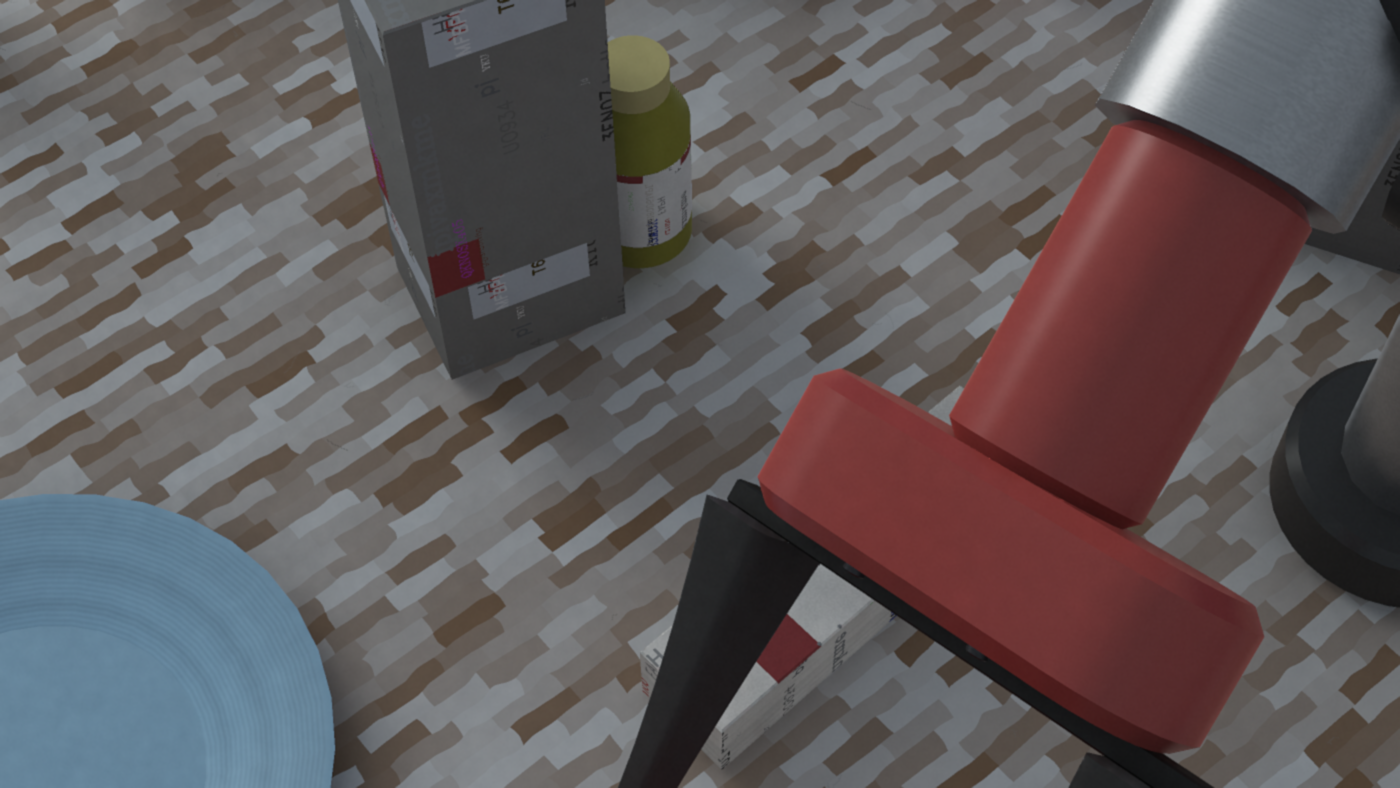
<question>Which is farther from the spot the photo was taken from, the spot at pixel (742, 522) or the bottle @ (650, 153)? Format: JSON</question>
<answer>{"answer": "bottle @ (650, 153)"}</answer>
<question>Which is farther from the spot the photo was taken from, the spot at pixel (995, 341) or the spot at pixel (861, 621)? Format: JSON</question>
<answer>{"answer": "spot at pixel (861, 621)"}</answer>
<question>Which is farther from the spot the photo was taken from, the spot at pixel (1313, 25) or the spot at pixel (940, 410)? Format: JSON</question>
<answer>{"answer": "spot at pixel (940, 410)"}</answer>
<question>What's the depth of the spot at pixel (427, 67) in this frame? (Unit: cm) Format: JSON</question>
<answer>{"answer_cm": 68.3}</answer>
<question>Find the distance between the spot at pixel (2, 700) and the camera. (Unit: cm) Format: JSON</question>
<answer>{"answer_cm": 75.1}</answer>
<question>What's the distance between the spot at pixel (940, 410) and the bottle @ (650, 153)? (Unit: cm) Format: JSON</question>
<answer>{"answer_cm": 15.5}</answer>
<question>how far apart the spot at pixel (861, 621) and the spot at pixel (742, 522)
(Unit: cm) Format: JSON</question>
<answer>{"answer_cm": 31.0}</answer>
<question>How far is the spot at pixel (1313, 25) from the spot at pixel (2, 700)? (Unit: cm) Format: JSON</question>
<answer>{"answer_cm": 55.9}</answer>
